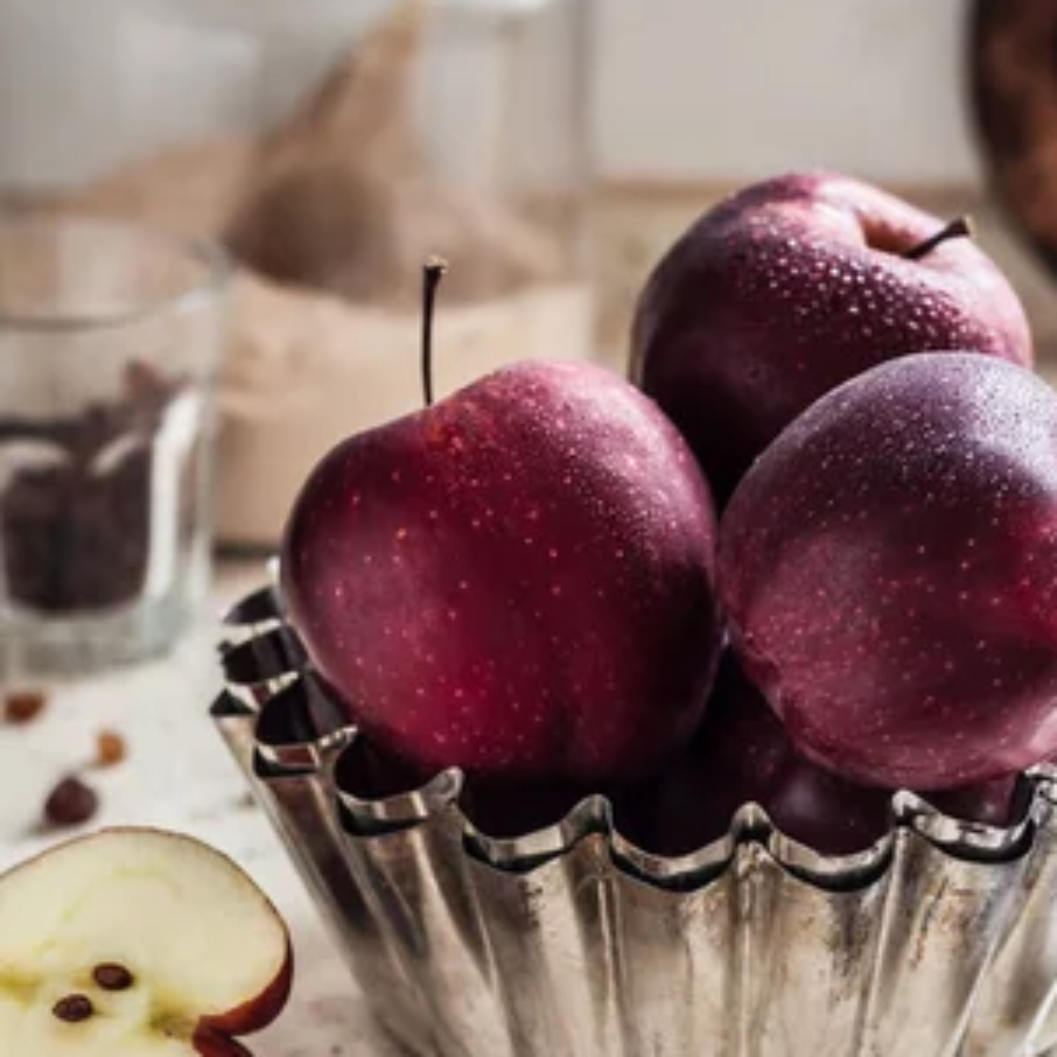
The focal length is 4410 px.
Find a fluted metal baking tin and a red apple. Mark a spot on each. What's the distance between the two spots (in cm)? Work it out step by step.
Fluted metal baking tin: pixel (740, 911), depth ≈ 77.2 cm
Red apple: pixel (512, 579), depth ≈ 76.5 cm
Gap in the image plane ≈ 7.0 cm
Depth gap = 77.2 − 76.5 = 0.7 cm
Straight-line distance = √(gap in the image plane² + depth gap²) = √(7.0² + 0.7²) = 7.0 cm
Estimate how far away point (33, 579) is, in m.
1.056
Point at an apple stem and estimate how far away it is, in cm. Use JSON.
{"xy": [428, 316], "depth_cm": 78.9}
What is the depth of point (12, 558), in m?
1.058
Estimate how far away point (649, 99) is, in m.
1.356
